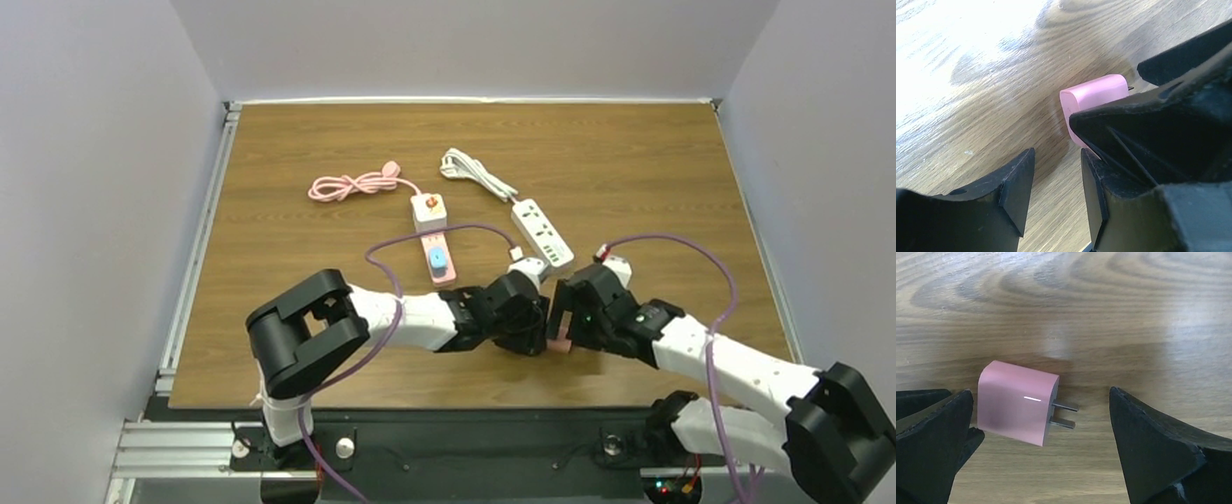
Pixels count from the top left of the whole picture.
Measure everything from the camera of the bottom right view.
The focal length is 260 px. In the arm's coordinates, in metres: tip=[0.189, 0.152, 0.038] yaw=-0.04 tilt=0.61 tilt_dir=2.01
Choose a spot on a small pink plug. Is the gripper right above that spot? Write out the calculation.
Small pink plug: pixel (1018, 411)
Spot straight below the gripper: (1039, 395)
Error right in the image ≈ -0.009 m
Error up in the image ≈ -0.005 m
Image right, in the arm's axes = (cos(yaw), sin(yaw)) = (cos(-0.04), sin(-0.04)) = (0.999, -0.040)
Image up, in the arm's axes = (-sin(yaw), cos(yaw)) = (0.040, 0.999)
Move = error right * image right + error up * image up = -0.009 * (0.999, -0.040) + (-0.005) * (0.040, 0.999) = (-0.009, -0.005) m
Goal = tip + move = (0.189, 0.152) + (-0.009, -0.005) = (0.180, 0.147) m
Distance to move = sqrt((-0.009)^2 + (-0.005)^2) = 0.010 m
Lined up (within 0.02 m)? 0.010 < 0.02, so yes
